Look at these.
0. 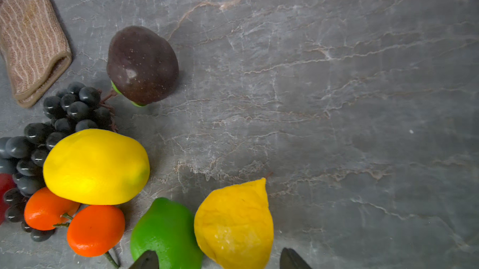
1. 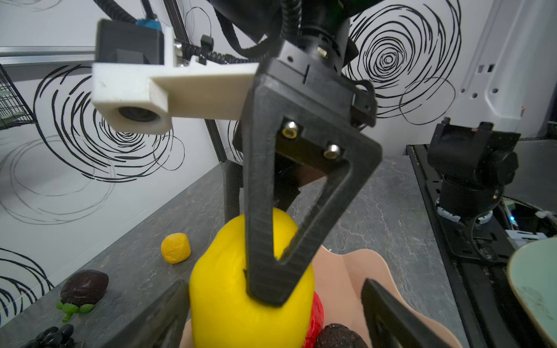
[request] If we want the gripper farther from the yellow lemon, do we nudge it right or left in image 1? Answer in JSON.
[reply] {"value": "right"}
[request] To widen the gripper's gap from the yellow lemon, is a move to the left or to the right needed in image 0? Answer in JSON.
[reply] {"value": "right"}
